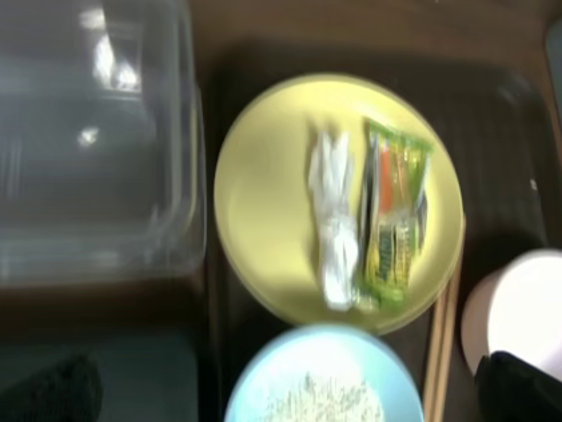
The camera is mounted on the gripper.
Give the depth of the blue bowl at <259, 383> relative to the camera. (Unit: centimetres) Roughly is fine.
27 centimetres
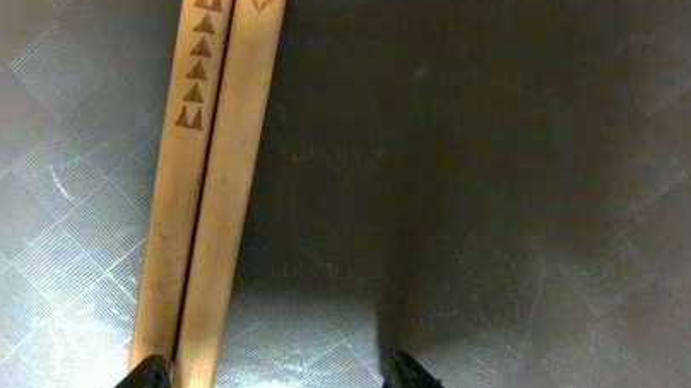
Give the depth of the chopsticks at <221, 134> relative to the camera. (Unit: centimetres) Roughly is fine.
9 centimetres
